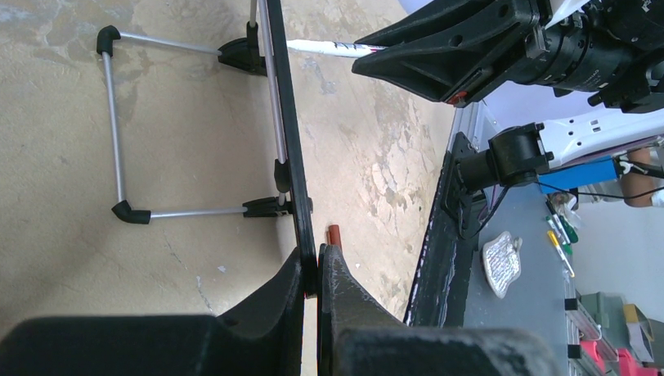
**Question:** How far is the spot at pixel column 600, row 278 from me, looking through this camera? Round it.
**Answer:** The spot at pixel column 600, row 278 sits about 1.60 m away.

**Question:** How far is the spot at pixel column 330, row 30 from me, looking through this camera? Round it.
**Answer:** The spot at pixel column 330, row 30 sits about 0.50 m away.

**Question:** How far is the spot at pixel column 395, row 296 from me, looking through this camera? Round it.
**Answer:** The spot at pixel column 395, row 296 sits about 0.43 m away.

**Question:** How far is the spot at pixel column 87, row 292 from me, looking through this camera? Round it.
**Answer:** The spot at pixel column 87, row 292 sits about 0.23 m away.

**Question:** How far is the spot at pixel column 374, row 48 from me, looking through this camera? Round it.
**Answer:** The spot at pixel column 374, row 48 sits about 0.27 m away.

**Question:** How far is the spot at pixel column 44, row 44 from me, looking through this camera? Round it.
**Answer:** The spot at pixel column 44, row 44 sits about 0.26 m away.

